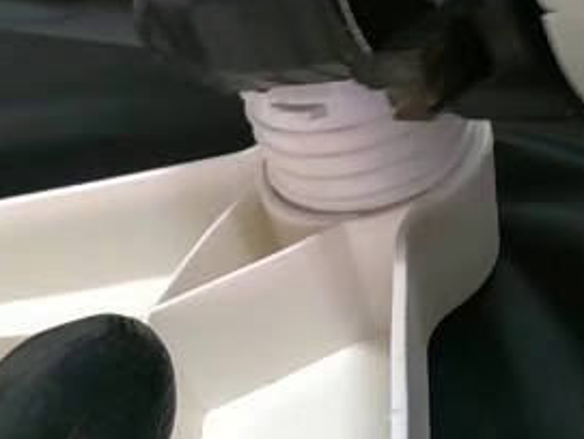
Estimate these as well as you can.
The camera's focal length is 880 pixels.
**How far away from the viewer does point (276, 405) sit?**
Approx. 19.5cm

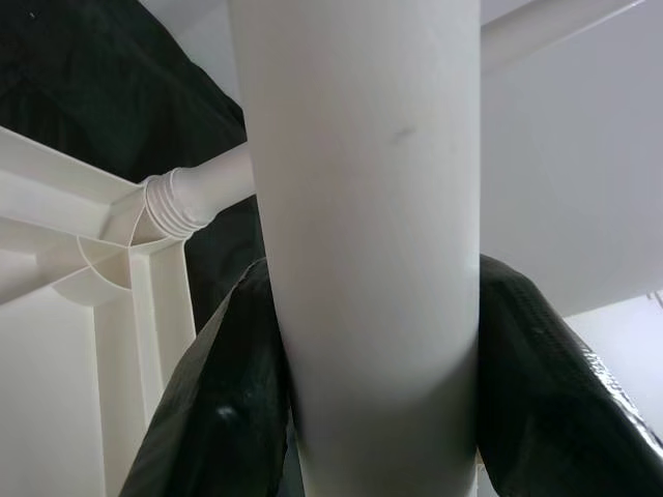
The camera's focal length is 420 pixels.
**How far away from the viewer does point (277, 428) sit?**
Approx. 6.5cm

